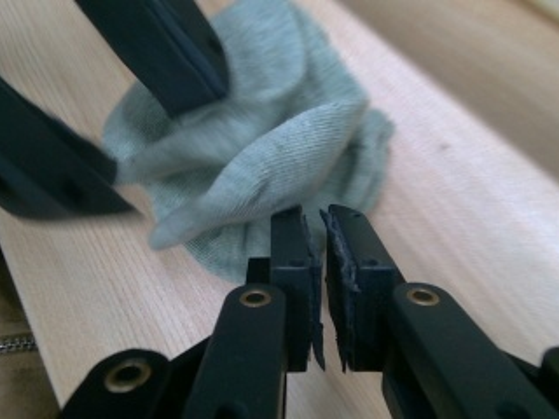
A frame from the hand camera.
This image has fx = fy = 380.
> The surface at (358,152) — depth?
The photo places the surface at (358,152) at a depth of 4.3 inches.
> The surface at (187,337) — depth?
The photo places the surface at (187,337) at a depth of 5.1 inches.
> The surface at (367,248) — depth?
The photo places the surface at (367,248) at a depth of 2.8 inches.
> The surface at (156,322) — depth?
The photo places the surface at (156,322) at a depth of 5.3 inches.
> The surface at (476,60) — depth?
The photo places the surface at (476,60) at a depth of 5.3 inches.
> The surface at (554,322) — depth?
The photo places the surface at (554,322) at a depth of 4.2 inches.
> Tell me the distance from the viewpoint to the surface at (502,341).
From the lens, the surface at (502,341) is about 4.2 inches away.
